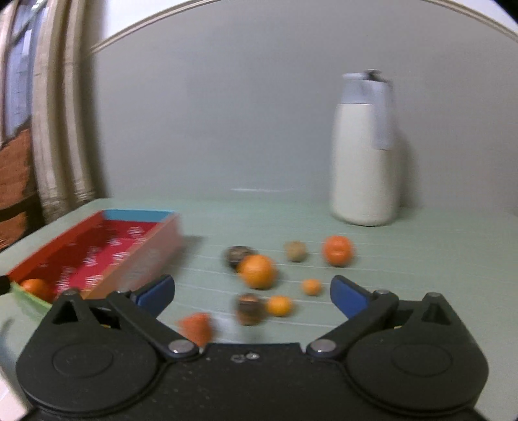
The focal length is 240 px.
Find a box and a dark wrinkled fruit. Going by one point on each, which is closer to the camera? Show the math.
Box: pixel (117, 249), depth ≈ 34.6 cm
Dark wrinkled fruit: pixel (236, 253), depth ≈ 28.7 cm
Depths: 28.7 < 34.6
Closer to the camera: dark wrinkled fruit
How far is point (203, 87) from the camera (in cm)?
49.4
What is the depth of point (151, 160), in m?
0.609
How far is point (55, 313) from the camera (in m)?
0.061
